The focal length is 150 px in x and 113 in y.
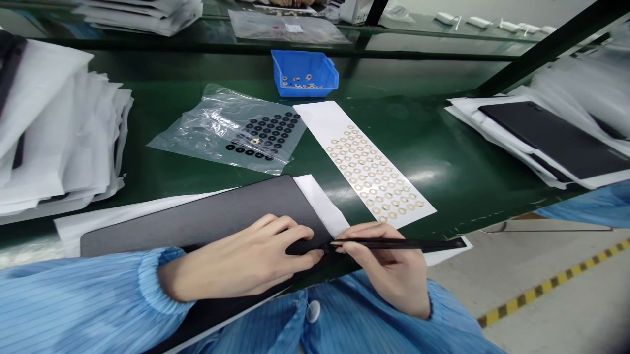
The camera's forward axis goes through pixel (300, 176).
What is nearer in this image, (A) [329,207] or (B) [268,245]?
(B) [268,245]

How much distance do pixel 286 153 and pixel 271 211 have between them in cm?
12.2

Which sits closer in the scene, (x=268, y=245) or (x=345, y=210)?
(x=268, y=245)

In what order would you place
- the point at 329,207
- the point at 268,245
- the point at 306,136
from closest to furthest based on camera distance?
the point at 268,245, the point at 329,207, the point at 306,136

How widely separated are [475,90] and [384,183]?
509 mm

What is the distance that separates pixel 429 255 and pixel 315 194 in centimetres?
74.6

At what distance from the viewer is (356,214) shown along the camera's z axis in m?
0.213

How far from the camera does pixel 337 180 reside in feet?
0.775

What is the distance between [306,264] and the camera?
0.446 feet

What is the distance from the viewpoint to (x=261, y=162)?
0.236 meters

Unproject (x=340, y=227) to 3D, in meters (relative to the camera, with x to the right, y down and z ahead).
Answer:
(0.052, 0.088, 0.197)

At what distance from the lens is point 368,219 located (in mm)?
213

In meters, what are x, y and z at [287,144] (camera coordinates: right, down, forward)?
(-0.021, -0.072, 0.262)

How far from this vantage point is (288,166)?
23.8 centimetres

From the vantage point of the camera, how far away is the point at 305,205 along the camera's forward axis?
0.203 metres

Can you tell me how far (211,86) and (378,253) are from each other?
0.428 m

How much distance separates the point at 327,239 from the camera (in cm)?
18.6

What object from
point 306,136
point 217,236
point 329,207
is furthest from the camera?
point 306,136

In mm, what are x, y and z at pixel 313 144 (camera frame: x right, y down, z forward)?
(24, -74, 270)

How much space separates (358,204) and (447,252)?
0.745 metres

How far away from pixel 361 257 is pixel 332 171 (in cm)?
15.0

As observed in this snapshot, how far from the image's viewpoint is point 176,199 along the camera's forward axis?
188 mm
